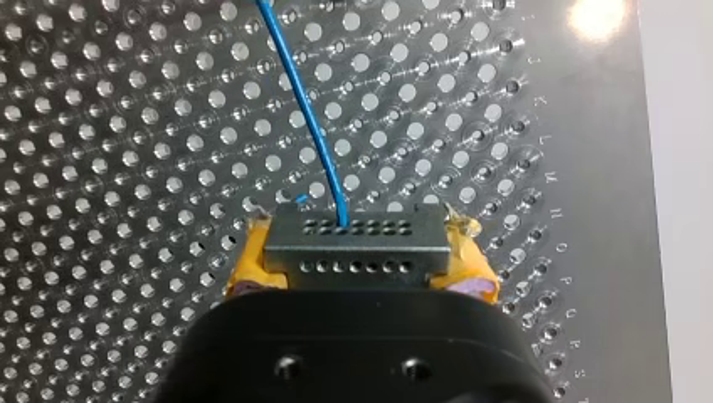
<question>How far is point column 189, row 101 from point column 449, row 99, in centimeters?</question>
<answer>14</answer>
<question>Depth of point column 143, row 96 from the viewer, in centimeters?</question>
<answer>28</answer>
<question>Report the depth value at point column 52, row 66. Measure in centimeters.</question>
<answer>28</answer>
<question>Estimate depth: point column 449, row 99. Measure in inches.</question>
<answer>11</answer>
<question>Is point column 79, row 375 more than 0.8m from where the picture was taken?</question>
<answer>Nope.</answer>
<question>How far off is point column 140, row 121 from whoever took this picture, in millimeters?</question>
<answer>284</answer>
